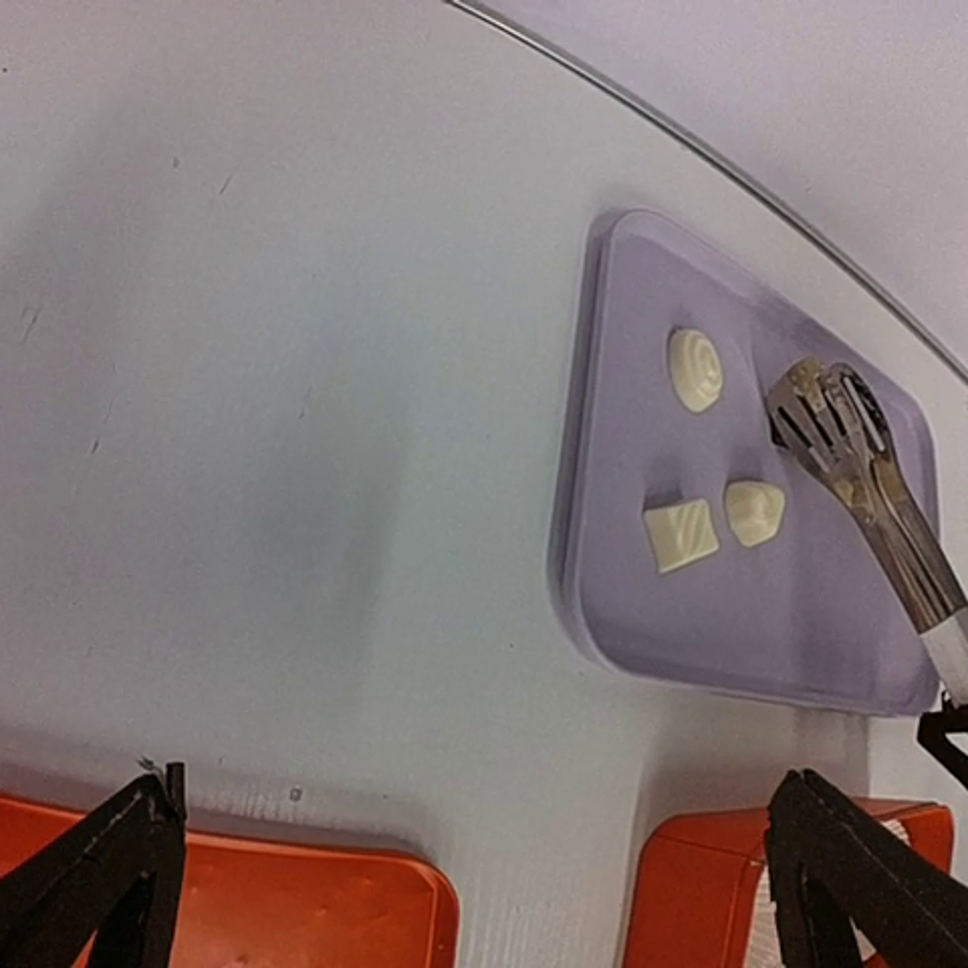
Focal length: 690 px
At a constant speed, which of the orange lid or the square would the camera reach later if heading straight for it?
the square

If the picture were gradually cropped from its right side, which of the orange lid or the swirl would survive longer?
the orange lid

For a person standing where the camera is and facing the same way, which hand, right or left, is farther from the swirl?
left

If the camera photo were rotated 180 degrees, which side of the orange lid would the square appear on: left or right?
left

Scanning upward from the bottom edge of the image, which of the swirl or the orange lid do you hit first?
the orange lid

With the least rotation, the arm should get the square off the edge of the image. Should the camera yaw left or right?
left

